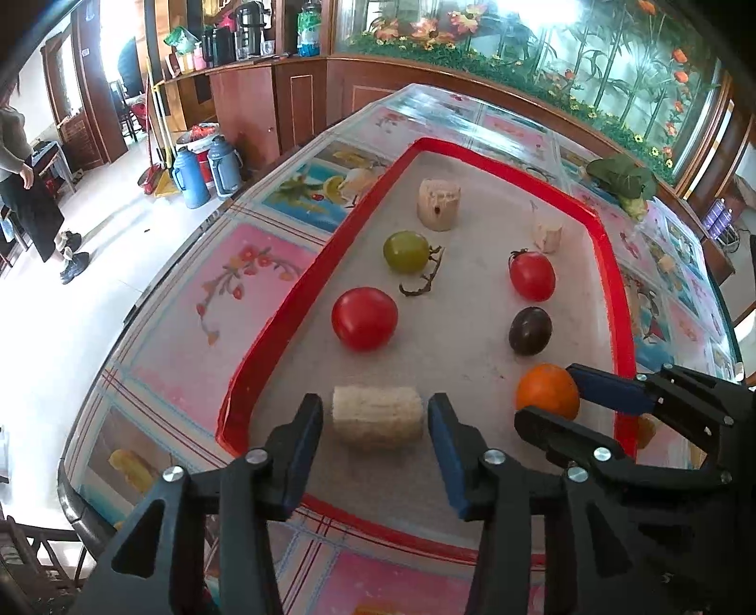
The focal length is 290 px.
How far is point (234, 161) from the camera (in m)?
1.18
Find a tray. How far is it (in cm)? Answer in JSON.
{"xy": [284, 312], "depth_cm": 12.7}
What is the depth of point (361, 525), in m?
0.08
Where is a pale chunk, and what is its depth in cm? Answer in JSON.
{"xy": [377, 415], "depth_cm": 10.5}
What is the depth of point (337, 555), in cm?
9.8
